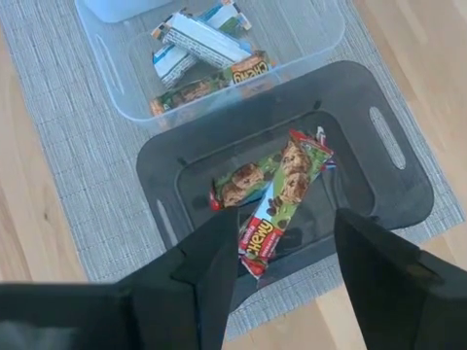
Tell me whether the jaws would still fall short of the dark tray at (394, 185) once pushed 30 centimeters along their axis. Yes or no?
no
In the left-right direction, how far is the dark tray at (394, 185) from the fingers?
right 4.2 inches
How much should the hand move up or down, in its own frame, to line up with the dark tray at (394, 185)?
down 1.9 inches
